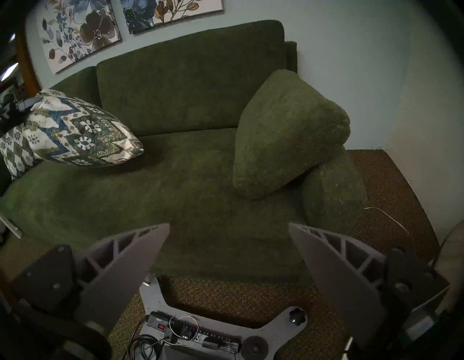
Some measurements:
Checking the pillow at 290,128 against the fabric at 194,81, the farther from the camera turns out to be the fabric.
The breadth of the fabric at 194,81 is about forty-four centimetres.
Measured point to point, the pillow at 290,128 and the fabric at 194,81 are sixty-one centimetres apart.
